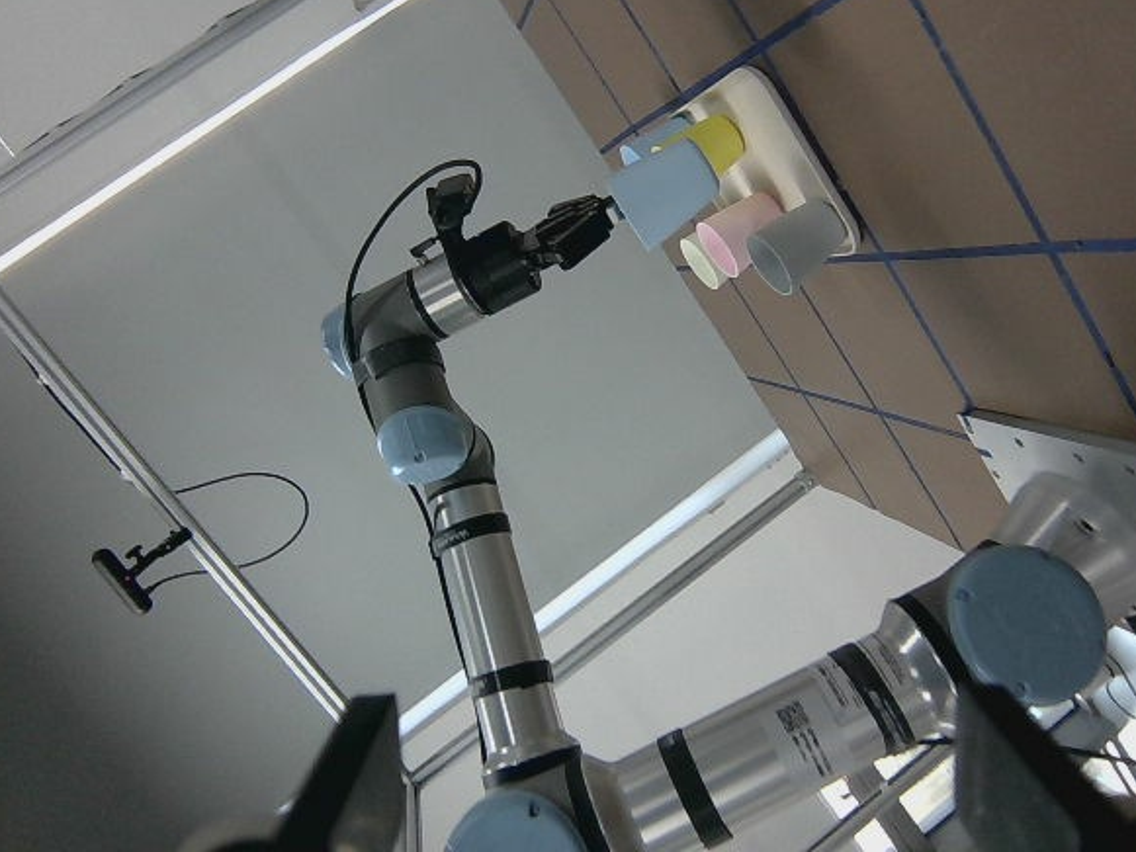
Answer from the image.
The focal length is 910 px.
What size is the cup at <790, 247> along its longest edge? ~4.0 inches
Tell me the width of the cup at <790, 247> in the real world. ~2.6 inches
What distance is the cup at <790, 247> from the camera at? ~35.8 inches
